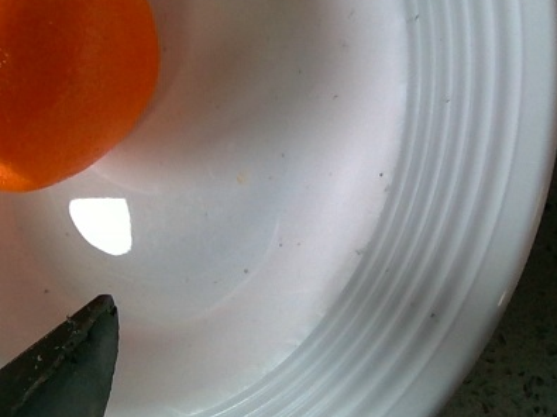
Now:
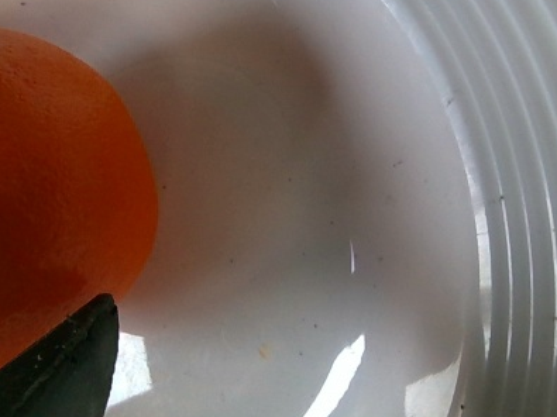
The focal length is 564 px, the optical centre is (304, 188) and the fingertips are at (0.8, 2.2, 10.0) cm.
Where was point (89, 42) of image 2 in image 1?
out of view
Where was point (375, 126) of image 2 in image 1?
out of view
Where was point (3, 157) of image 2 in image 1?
out of view
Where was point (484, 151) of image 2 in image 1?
out of view
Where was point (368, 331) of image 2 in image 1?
[323, 155]
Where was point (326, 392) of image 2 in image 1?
[288, 205]
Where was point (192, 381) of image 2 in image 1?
[182, 205]
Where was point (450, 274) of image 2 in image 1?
[384, 96]
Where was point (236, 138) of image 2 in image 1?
[225, 5]
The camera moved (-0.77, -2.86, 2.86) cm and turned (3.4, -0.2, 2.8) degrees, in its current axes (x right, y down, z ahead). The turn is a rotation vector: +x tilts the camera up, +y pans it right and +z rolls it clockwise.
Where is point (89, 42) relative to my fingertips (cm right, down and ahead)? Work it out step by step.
Match in image 1: out of view, so can't triangulate
Depth ≈ 14.0 cm
Right of the camera = (x − centre x) × depth ÷ focal length = (89 − 304) × 14.0 ÷ 564 = -5.3 cm
Down from the camera = (y − centre y) × depth ÷ focal length = (42 − 188) × 14.0 ÷ 564 = -3.6 cm
From the fingertips = (right, down, depth) − fingertips = (-5.3, -3.6, 14.0) − (0.8, 2.2, 10.0) = (-6.1, -5.8, 4.0) cm
Between the fingers? no
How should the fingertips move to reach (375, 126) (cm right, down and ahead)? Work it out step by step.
Match in image 1: out of view, so can't triangulate
Depth ≈ 10.7 cm
Right of the camera = (x − centre x) × depth ÷ focal length = (375 − 304) × 10.7 ÷ 564 = 1.3 cm
Down from the camera = (y − centre y) × depth ÷ focal length = (126 − 188) × 10.7 ÷ 564 = -1.2 cm
From the fingertips = (right, down, depth) − fingertips = (1.3, -1.2, 10.7) − (0.8, 2.2, 10.0) = (0.5, -3.4, 0.7) cm
Between the fingers? no
